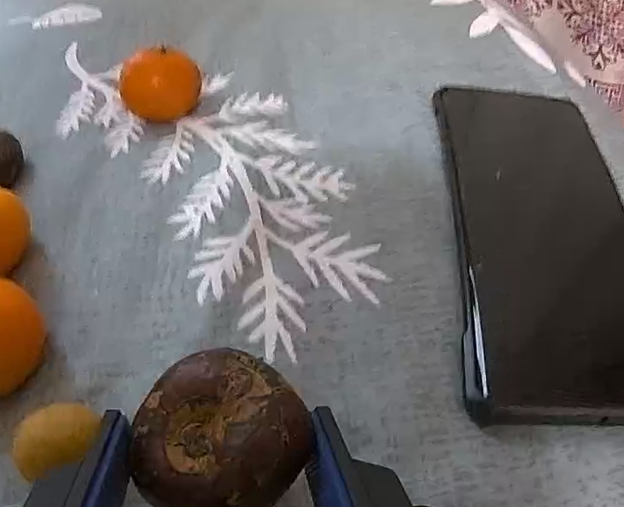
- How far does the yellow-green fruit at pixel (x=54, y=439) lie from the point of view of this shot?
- The yellow-green fruit at pixel (x=54, y=439) sits about 11.8 centimetres away.
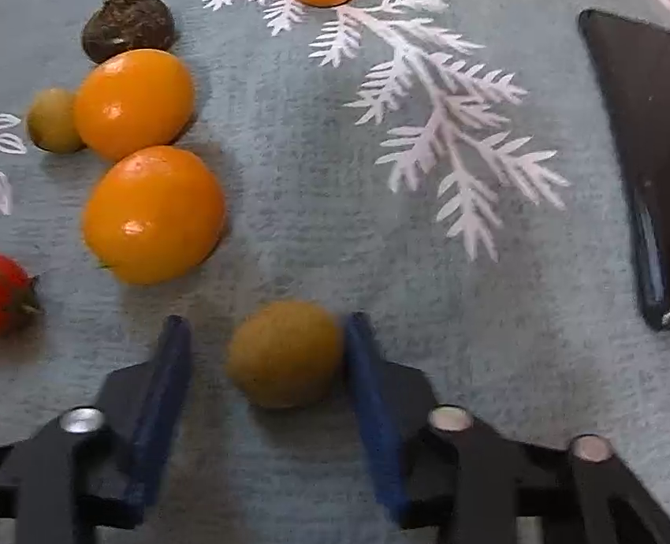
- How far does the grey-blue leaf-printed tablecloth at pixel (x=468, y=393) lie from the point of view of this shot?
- The grey-blue leaf-printed tablecloth at pixel (x=468, y=393) sits about 12.1 centimetres away.
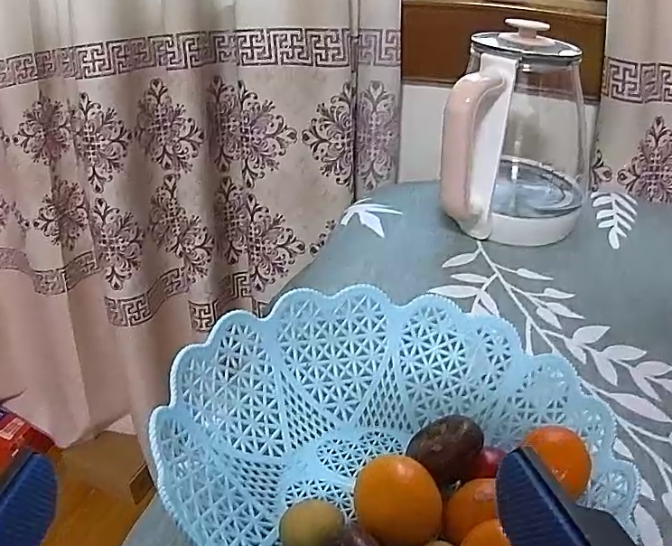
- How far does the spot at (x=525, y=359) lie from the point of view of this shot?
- The spot at (x=525, y=359) sits about 29.6 centimetres away.
